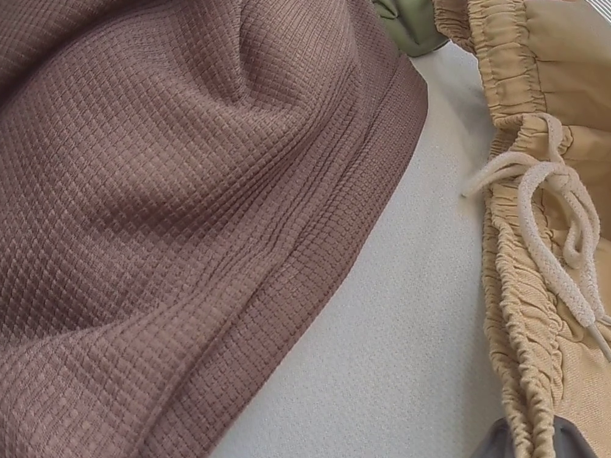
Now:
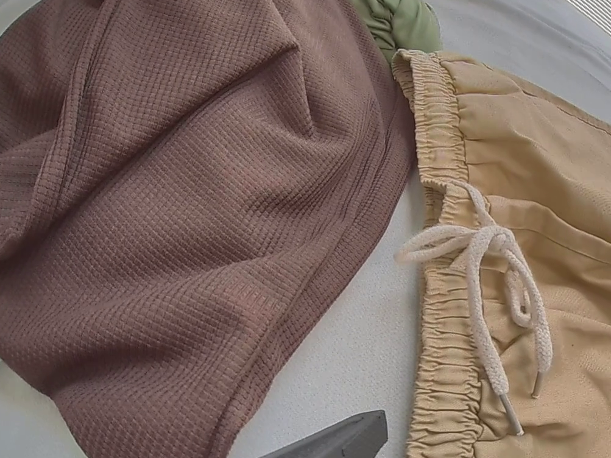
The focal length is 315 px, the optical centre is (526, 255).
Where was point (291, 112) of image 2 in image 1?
[208, 58]
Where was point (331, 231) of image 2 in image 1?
[241, 274]
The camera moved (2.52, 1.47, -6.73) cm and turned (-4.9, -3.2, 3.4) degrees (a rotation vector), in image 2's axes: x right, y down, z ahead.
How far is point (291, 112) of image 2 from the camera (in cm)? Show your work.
In image 1: (208, 58)
Lens distortion: too large to triangulate
Depth by eye ≈ 12.1 cm
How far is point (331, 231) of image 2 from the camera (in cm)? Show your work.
In image 1: (241, 274)
Lens distortion: too large to triangulate
Depth by eye ≈ 13.1 cm
